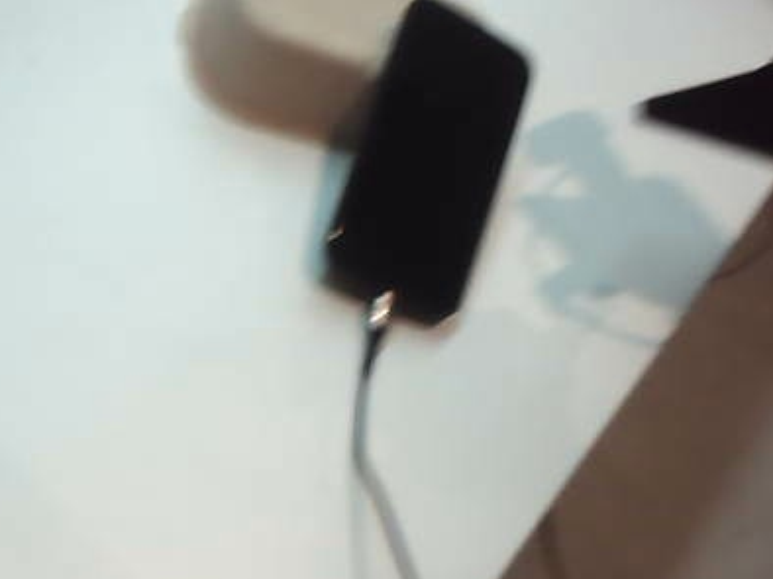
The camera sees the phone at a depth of 456 mm.
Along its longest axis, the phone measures 154 mm.
